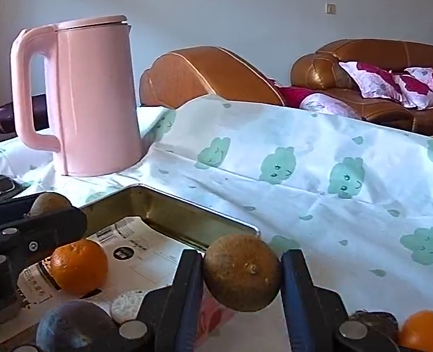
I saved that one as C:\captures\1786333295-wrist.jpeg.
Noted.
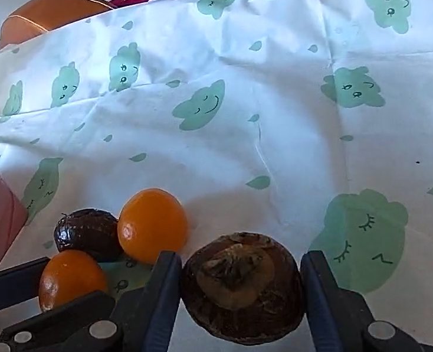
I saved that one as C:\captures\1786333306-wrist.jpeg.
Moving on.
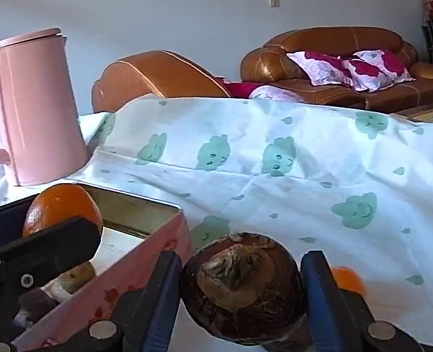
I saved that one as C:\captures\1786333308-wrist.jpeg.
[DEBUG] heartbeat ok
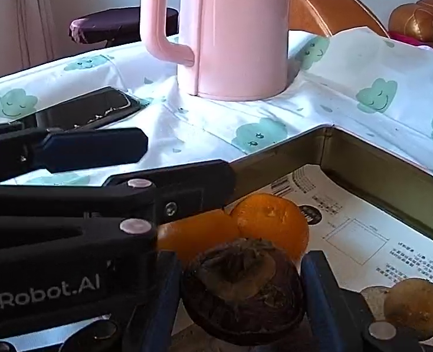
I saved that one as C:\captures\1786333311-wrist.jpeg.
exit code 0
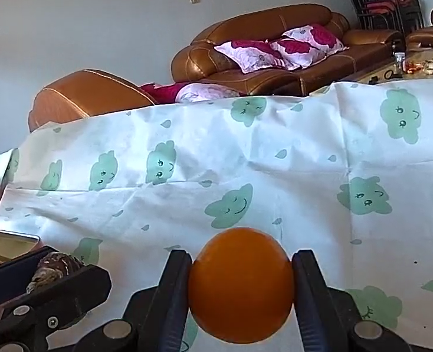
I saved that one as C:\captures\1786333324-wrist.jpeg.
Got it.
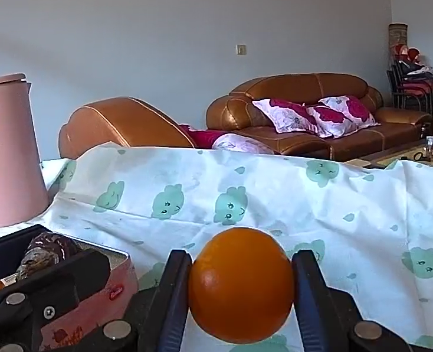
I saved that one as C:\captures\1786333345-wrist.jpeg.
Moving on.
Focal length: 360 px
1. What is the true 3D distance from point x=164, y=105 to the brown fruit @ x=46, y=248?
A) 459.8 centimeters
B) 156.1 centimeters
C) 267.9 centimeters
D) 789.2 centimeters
C)
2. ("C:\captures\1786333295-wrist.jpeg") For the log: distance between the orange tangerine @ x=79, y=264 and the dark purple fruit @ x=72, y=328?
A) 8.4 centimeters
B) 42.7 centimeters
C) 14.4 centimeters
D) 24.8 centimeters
A)
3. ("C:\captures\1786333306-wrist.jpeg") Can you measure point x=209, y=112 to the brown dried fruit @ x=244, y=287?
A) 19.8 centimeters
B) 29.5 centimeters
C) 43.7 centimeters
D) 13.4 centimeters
A)
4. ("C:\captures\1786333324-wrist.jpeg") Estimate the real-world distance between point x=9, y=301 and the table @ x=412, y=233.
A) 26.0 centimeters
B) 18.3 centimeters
A)
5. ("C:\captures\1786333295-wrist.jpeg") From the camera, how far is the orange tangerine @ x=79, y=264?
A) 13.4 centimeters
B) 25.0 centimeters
B)
